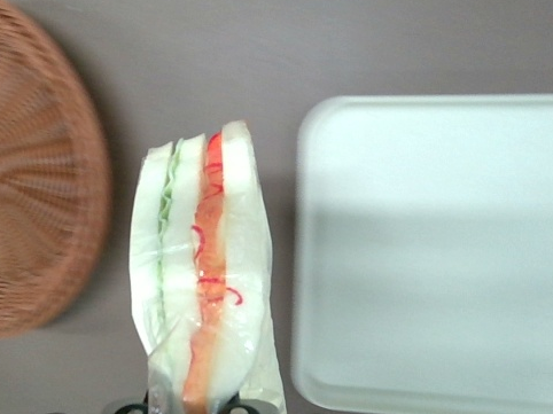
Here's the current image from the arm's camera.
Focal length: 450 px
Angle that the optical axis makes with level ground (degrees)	79
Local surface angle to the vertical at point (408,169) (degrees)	89
